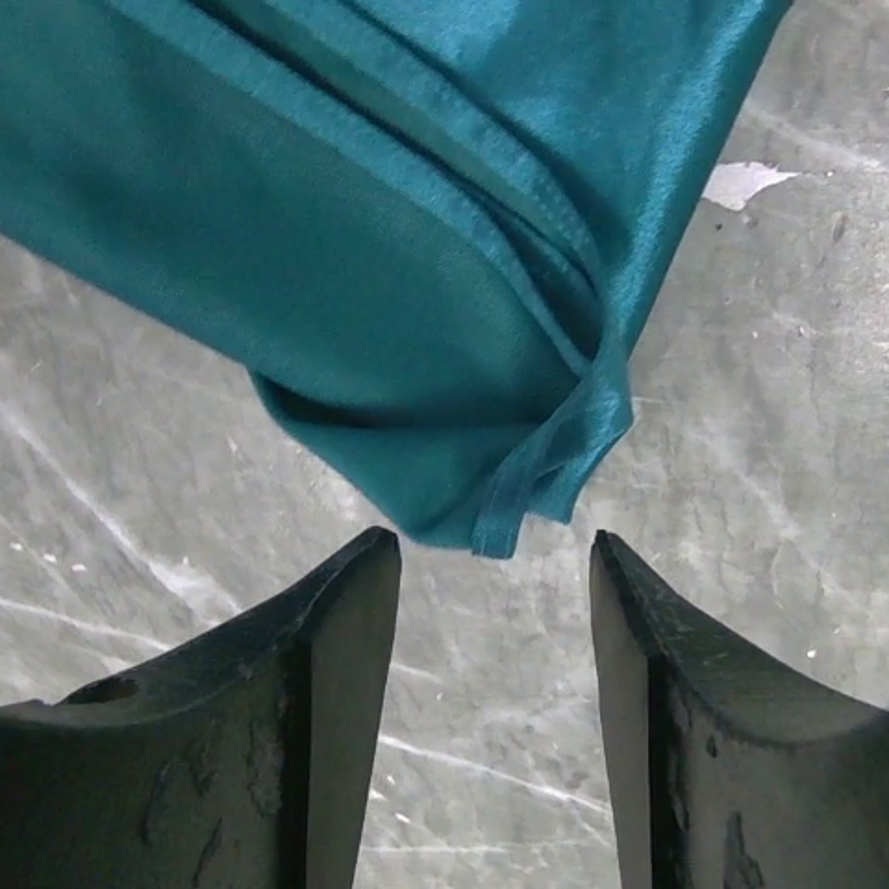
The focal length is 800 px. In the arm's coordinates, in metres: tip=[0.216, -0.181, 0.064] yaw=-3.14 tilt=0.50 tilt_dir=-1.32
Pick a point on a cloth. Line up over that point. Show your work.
Cloth: at (376, 184)
Where the gripper would land: (509, 494)
Gap right in the image ≈ -0.033 m
Gap up in the image ≈ 0.059 m
Image right, in the arm's axes = (cos(yaw), sin(yaw)) = (cos(-3.14), sin(-3.14)) = (-1.000, -0.002)
Image up, in the arm's axes = (-sin(yaw), cos(yaw)) = (0.002, -1.000)
Move = gap right × image right + gap up × image up = -0.033 × (-1.000, -0.002) + 0.059 × (0.002, -1.000) = (0.033, -0.059) m
New position = tip + move = (0.216, -0.181) + (0.033, -0.059) = (0.249, -0.240) m
Distance to move = √(0.033² + (-0.059)²) = 0.068 m
Lined up already (within 0.02 m)? 0.068 ≥ 0.02, so no
